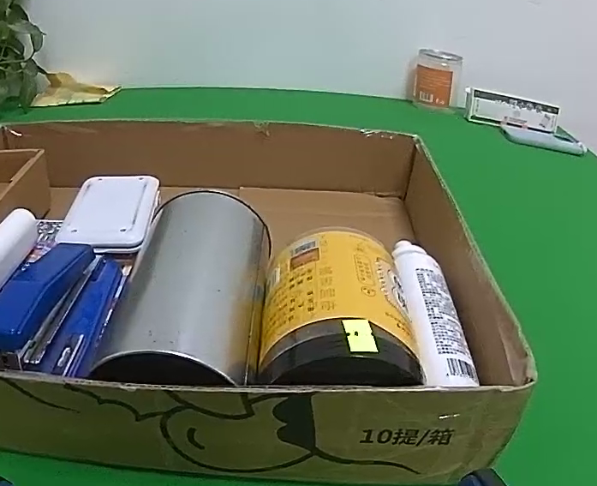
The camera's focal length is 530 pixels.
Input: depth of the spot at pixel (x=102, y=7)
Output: Roughly 34.8 inches
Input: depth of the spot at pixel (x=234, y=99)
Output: Roughly 35.3 inches
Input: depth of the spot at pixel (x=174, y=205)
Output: Roughly 13.5 inches
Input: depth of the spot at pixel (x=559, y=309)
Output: Roughly 16.6 inches
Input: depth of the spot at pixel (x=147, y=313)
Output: Roughly 9.9 inches
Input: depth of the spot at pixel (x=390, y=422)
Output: Roughly 9.1 inches
